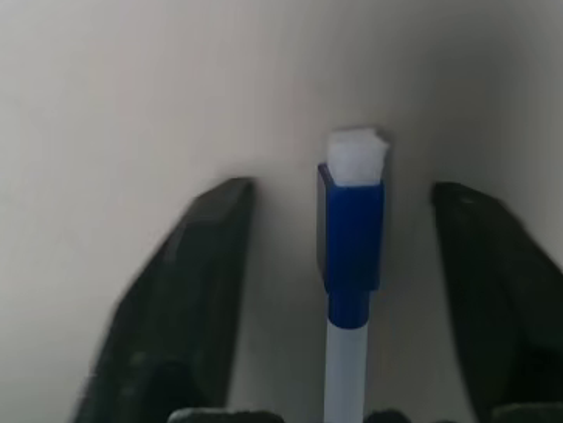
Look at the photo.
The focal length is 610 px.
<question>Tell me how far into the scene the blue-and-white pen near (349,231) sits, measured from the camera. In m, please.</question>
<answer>0.113 m</answer>
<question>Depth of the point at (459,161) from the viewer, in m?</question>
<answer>0.122 m</answer>
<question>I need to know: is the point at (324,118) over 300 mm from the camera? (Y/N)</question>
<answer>N</answer>
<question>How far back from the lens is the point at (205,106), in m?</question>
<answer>0.111 m</answer>
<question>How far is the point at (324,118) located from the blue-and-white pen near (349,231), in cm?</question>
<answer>2.2 cm</answer>
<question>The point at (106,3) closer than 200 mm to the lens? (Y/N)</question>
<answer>Y</answer>
